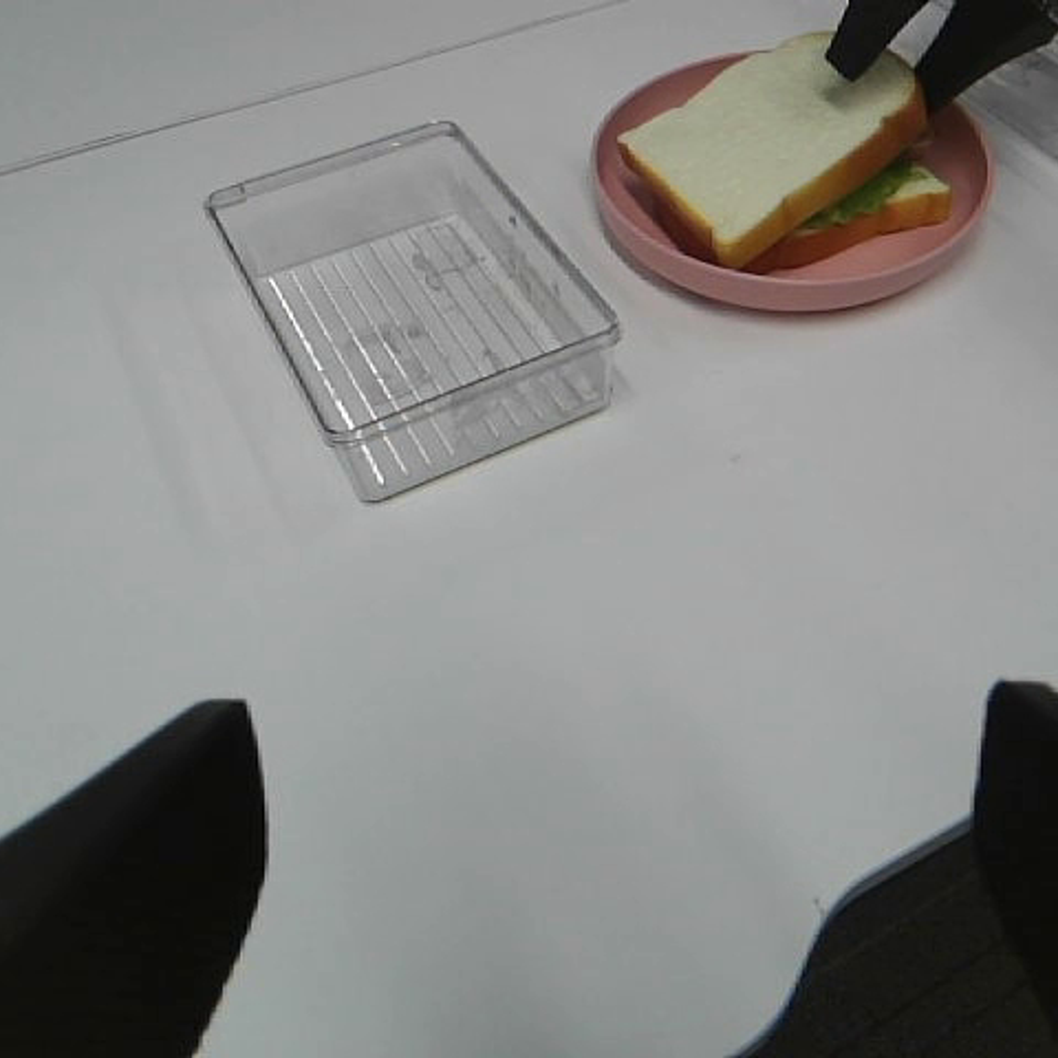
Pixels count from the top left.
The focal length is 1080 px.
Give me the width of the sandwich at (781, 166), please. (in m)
It measures about 0.146 meters.
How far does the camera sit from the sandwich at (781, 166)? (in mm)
The depth is 534 millimeters.
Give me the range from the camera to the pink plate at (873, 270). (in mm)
The camera is 549 millimeters from the pink plate at (873, 270).
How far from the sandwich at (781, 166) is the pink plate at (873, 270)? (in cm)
My estimate is 7.0 centimeters.
